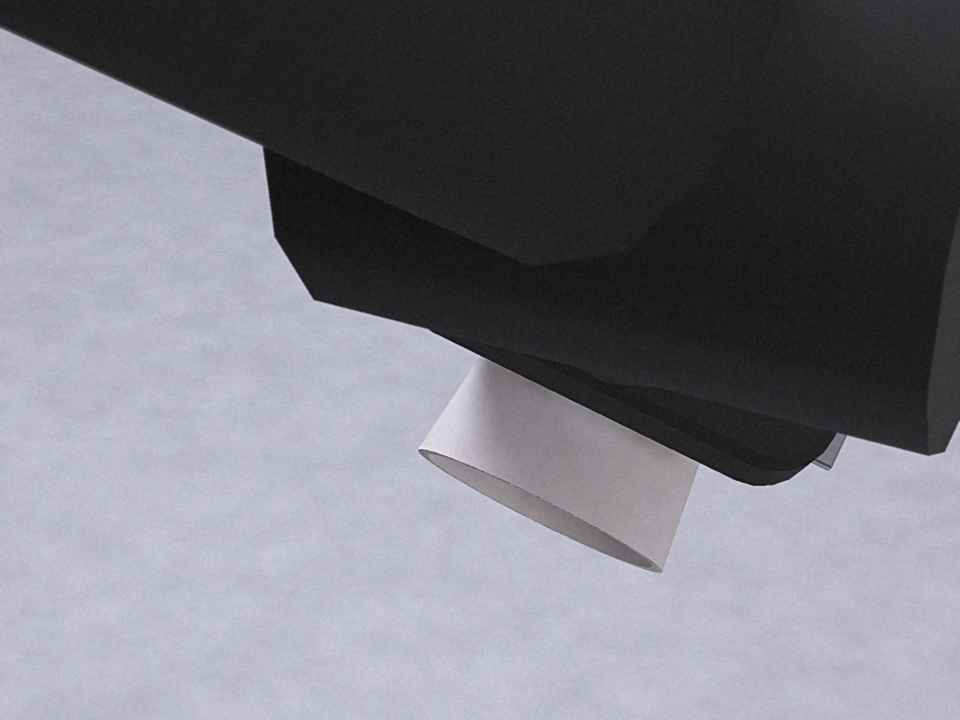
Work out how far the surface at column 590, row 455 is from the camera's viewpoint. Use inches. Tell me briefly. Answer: It's 18.7 in away.
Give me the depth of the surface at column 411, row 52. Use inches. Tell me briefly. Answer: Roughly 7.9 in from the viewpoint.
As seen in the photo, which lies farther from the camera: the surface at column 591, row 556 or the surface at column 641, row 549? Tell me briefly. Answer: That would be the surface at column 591, row 556.
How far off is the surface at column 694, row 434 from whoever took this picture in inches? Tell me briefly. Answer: I'd say 16.5 in.
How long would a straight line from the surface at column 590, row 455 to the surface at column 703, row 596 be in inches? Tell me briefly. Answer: Around 53.4 in.
